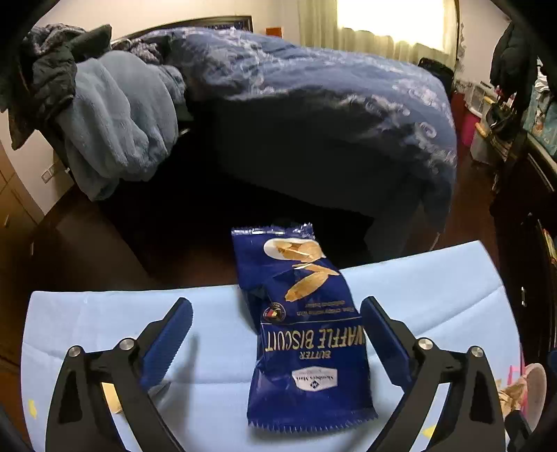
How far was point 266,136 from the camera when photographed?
43.5 centimetres

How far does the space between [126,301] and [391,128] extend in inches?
16.06

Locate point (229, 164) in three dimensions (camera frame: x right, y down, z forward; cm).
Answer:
(-13.6, -22.3, 60.0)

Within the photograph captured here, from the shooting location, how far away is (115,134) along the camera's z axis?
10.84 inches

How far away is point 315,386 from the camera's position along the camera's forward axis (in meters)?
0.090

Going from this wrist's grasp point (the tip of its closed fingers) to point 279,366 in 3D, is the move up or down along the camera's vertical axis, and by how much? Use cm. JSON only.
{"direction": "down", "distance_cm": 3.3}

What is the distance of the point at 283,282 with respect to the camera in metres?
0.115

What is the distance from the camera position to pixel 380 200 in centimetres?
37.9

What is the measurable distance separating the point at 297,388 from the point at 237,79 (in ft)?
1.738

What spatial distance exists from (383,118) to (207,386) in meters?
0.399

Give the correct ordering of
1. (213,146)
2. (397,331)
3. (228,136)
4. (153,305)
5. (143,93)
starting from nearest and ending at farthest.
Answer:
1. (397,331)
2. (153,305)
3. (143,93)
4. (228,136)
5. (213,146)

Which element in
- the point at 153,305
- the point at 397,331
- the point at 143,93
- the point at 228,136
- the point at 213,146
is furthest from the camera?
the point at 213,146

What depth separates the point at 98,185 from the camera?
13.07 inches

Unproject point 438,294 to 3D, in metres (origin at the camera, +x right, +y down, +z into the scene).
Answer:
(0.128, 0.044, 0.127)

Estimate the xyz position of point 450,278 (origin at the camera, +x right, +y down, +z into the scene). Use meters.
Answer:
(0.148, 0.033, 0.133)

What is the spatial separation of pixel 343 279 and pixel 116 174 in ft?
1.429

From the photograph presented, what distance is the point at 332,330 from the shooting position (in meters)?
0.102

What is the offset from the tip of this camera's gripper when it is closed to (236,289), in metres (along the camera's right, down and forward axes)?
(-0.026, 0.000, 0.012)

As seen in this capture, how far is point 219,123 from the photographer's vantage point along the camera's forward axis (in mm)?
481

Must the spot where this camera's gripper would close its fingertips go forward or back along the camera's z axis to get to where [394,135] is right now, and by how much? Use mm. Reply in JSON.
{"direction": "forward", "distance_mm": 144}

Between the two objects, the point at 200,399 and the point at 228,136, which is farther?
the point at 228,136

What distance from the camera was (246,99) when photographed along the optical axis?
0.378 metres

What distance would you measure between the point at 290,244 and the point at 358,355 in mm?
77

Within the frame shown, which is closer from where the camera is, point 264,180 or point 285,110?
point 285,110

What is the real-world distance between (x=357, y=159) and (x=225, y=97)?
32.1cm

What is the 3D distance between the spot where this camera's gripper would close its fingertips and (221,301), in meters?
0.037

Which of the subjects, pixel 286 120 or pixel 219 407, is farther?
pixel 286 120
